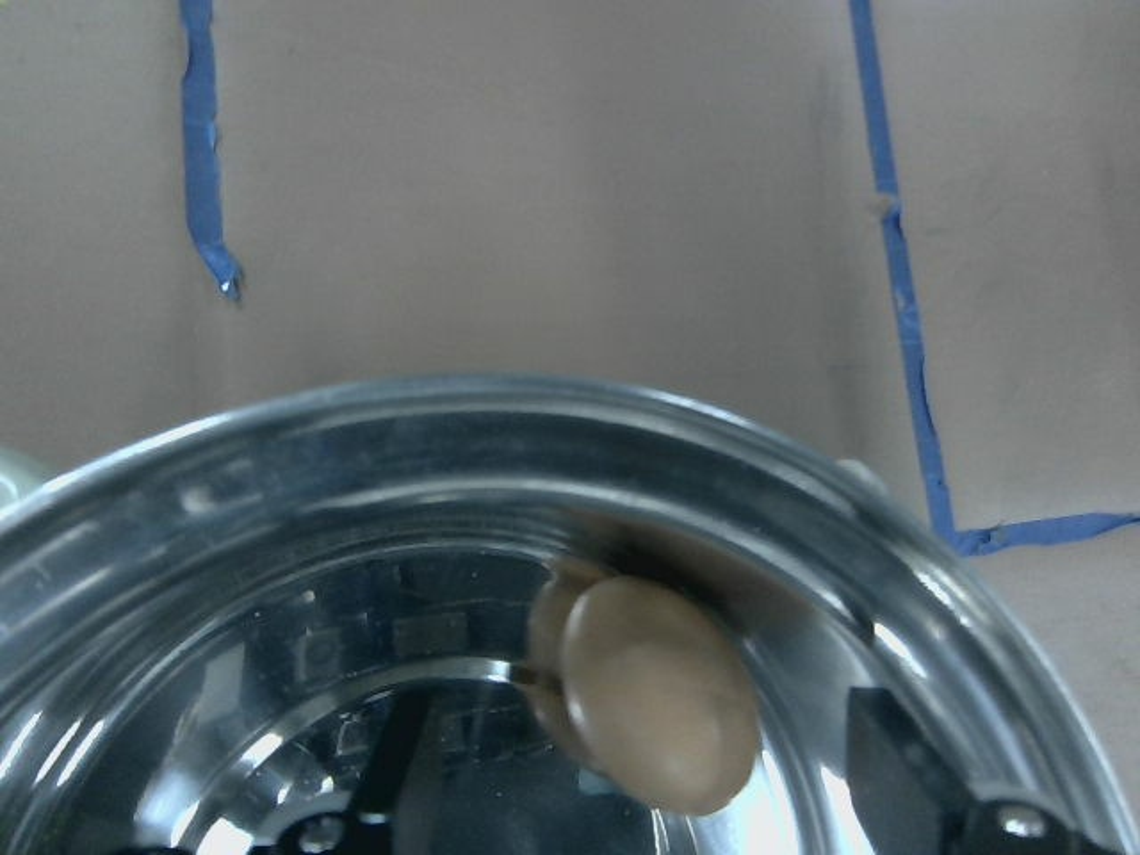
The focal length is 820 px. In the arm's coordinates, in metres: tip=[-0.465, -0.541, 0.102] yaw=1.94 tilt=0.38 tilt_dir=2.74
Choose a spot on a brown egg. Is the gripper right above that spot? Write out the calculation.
Brown egg: pixel (654, 677)
Going straight down, the gripper lands at: (603, 706)
Offset right in the picture ≈ 0.012 m
Offset up in the picture ≈ 0.005 m
Picture right, in the arm's axes = (cos(yaw), sin(yaw)) = (cos(1.94), sin(1.94)) = (-0.361, 0.933)
Picture up, in the arm's axes = (-sin(yaw), cos(yaw)) = (-0.933, -0.361)
Move = offset right * picture right + offset up * picture up = 0.012 * (-0.361, 0.933) + 0.005 * (-0.933, -0.361) = (-0.009, 0.009) m
Target = tip + move = (-0.465, -0.541) + (-0.009, 0.009) = (-0.474, -0.532) m
Distance to move = sqrt((-0.009)^2 + 0.009^2) = 0.013 m
Lined up (within 0.02 m)? 0.013 < 0.02, so yes
